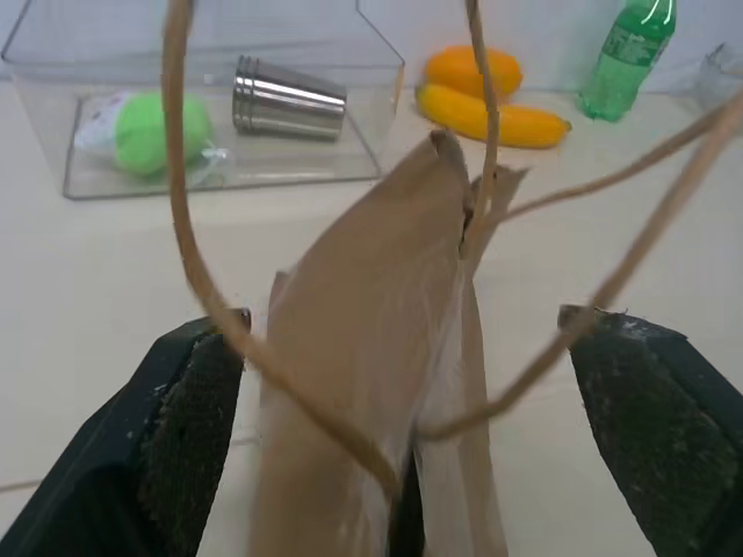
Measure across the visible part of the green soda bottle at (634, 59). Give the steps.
True span ≈ 5.8 cm
Edge pixels: (605, 43), (651, 69)
Span in the image = √((651 - 605)² + (69 - 43)²) = 53 px
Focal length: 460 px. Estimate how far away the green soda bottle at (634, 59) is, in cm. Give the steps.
Distance = focal length × true span / span in the image = 460 × 5.8 / 53 = 50.3 cm
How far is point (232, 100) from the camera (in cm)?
37.7
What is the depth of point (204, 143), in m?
0.35
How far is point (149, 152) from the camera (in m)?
0.33
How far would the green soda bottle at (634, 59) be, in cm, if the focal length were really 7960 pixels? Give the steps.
Distance = focal length × true span / span in the image = 7960 × 5.8 / 53 = 871.1 cm
